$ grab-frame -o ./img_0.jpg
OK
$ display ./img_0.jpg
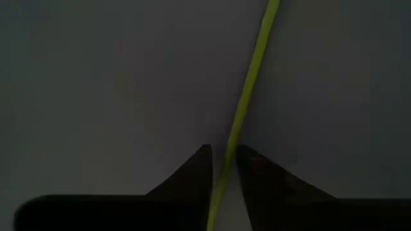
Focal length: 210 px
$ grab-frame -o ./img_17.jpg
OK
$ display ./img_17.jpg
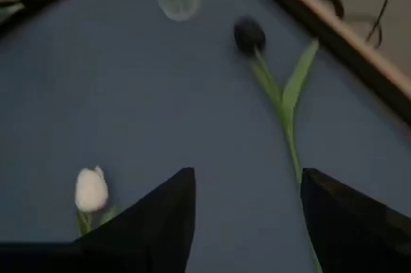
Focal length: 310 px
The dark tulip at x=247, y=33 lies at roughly 362 mm from the camera.
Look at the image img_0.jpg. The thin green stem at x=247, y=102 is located 30 mm from the end effector's fingertips.
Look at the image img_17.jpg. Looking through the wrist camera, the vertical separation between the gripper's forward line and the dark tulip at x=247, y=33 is 32 mm up.
